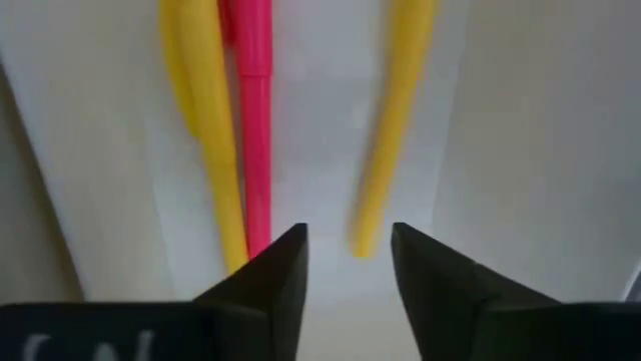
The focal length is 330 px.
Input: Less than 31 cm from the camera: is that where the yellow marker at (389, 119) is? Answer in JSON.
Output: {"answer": true}
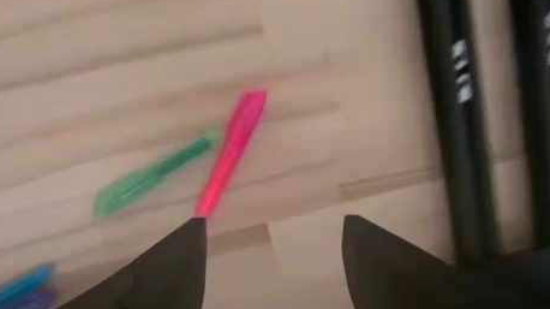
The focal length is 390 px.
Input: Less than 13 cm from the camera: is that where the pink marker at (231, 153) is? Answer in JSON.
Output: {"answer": false}
